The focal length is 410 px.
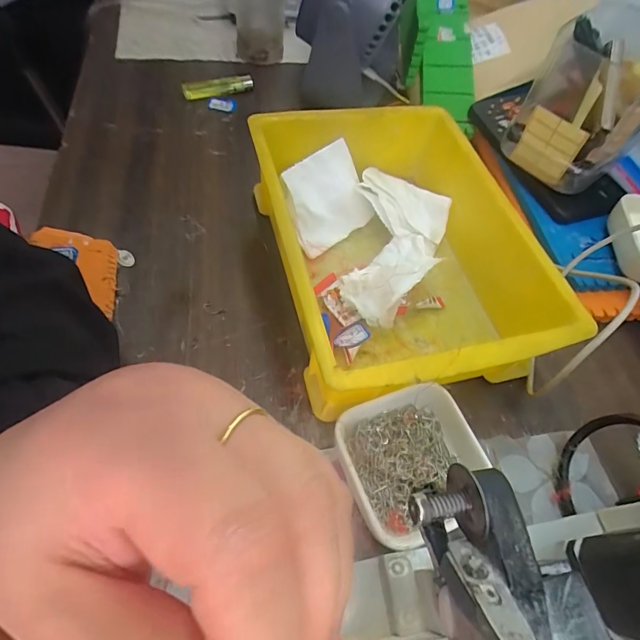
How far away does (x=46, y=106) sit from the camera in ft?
2.138

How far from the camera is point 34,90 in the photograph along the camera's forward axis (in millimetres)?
634

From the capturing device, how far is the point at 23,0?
0.545 meters

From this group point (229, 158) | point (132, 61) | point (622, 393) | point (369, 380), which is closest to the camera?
point (369, 380)

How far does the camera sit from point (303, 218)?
13.15 inches

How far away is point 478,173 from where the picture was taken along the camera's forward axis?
330 mm

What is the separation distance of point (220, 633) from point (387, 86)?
576 millimetres

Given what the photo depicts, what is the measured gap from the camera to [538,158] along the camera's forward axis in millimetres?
378

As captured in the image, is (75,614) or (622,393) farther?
(622,393)

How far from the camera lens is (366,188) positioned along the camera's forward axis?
0.355 metres

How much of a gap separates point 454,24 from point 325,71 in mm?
170

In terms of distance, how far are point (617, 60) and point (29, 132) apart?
0.858m

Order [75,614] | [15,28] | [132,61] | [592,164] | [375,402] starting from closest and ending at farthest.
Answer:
1. [75,614]
2. [375,402]
3. [592,164]
4. [132,61]
5. [15,28]

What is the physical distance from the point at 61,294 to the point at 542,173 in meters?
0.403

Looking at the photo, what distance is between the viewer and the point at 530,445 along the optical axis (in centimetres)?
28.5

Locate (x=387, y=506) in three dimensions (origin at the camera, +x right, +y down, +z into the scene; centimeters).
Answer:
(4.0, 11.0, 24.0)

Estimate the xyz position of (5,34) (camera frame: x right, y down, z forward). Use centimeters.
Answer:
(-44.7, -40.5, 57.9)

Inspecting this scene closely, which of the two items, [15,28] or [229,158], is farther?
[15,28]

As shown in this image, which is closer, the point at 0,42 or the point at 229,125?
the point at 229,125

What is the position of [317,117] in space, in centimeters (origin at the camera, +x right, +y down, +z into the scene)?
(-0.2, -17.2, 34.5)

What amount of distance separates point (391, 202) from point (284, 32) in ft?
1.098

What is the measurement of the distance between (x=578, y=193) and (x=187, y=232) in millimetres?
359

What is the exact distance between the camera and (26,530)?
0.300 ft
